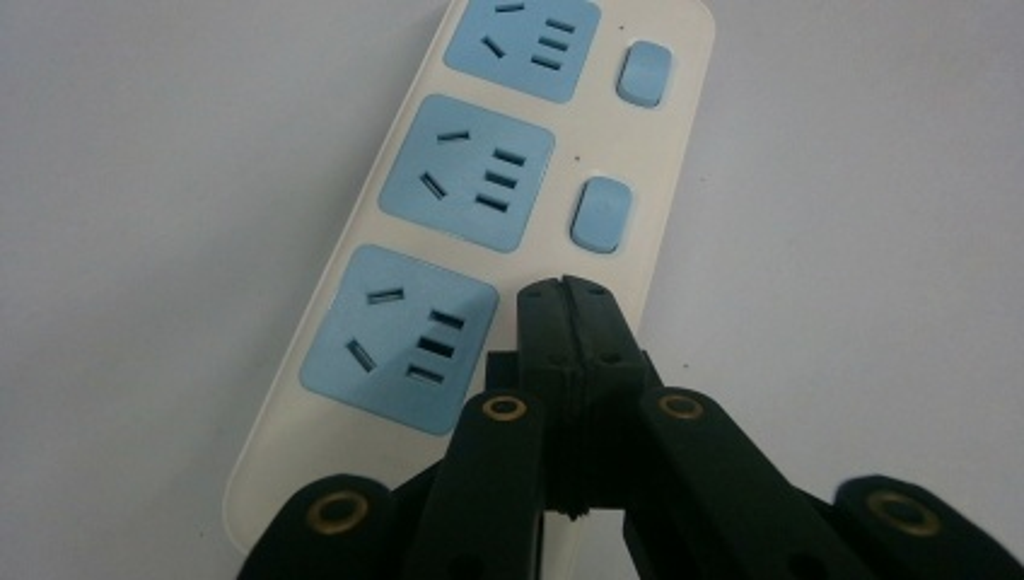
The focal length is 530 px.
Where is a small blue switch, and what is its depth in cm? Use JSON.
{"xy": [648, 56], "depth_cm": 13.7}
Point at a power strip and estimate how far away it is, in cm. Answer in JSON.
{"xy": [518, 194], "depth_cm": 12.5}
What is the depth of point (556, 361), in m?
0.080
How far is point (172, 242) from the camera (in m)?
0.148
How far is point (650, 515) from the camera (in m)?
0.069
